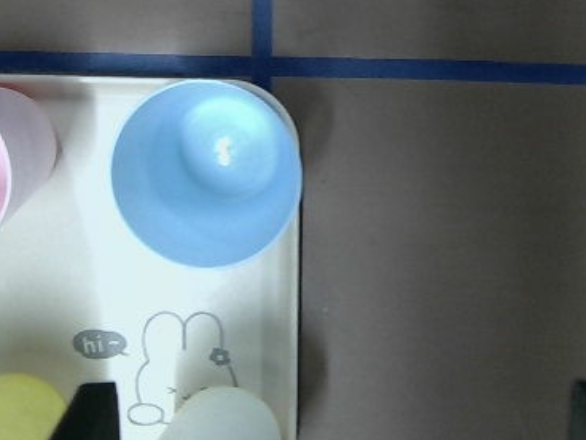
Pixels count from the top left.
How far do the fingertips need to slide left or right to match up with the white cup at column 223, row 431?
[1] right by 4.5 cm
[2] left by 4.5 cm
Answer:
2
how far is the white cup at column 223, row 431 off the gripper line vertically in the hand cam
[1] up by 9.3 cm
[2] down by 9.3 cm
Answer:
2
How far to go forward till I'm level with the white cup at column 223, row 431?
[1] 24.8 cm
[2] 15.8 cm
Answer:
2
